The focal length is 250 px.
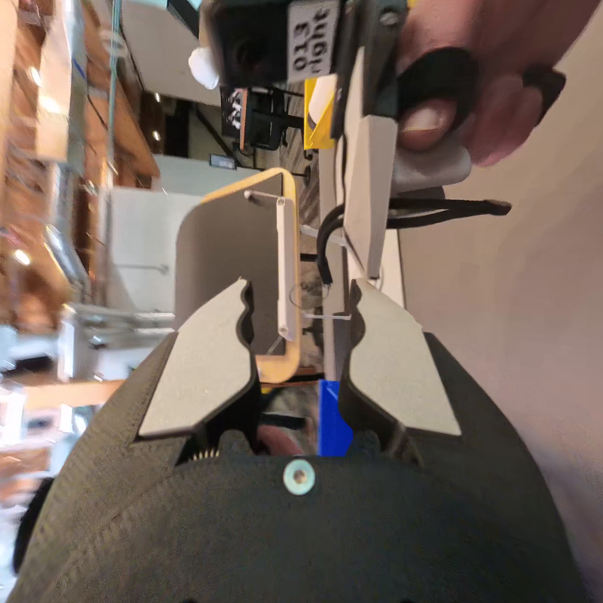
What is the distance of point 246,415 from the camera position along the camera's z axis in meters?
0.072

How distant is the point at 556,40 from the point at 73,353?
3.474 m

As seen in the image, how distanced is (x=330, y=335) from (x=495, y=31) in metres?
0.591

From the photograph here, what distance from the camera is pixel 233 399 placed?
0.221 feet

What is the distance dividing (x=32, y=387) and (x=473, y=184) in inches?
130.42

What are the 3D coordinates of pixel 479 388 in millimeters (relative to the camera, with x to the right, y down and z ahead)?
(50, 24, 70)

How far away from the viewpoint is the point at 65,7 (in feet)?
9.204

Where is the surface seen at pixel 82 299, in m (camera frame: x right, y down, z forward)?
(-2.700, -0.025, 3.114)

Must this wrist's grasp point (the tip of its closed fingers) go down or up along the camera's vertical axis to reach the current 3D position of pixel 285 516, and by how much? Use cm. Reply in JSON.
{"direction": "down", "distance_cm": 4.8}

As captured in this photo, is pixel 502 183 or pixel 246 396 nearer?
pixel 246 396

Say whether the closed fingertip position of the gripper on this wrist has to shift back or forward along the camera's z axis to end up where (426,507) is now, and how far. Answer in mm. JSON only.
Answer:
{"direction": "back", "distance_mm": 98}

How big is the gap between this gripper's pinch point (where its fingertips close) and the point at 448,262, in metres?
0.236

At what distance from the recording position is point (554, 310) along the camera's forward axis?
0.655 ft

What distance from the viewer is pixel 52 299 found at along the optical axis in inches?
132.60

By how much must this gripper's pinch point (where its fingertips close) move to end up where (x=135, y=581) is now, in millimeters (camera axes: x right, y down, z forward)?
(-25, 52, -105)

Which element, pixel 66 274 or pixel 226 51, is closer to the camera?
pixel 226 51

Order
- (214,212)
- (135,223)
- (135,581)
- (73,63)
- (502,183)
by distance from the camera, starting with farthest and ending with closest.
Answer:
1. (135,223)
2. (73,63)
3. (214,212)
4. (502,183)
5. (135,581)

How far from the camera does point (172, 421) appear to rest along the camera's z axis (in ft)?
0.205

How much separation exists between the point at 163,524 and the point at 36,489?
209.2 cm

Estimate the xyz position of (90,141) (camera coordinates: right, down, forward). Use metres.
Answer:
(-3.578, -2.724, 4.298)

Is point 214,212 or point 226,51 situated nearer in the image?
point 226,51

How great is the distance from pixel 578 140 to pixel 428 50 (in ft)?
0.559

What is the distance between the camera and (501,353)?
9.44 inches

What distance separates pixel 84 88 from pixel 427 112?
4.686 m

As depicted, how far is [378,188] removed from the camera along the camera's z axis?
105 mm

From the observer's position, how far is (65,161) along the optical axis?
2687mm

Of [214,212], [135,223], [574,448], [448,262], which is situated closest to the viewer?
[574,448]
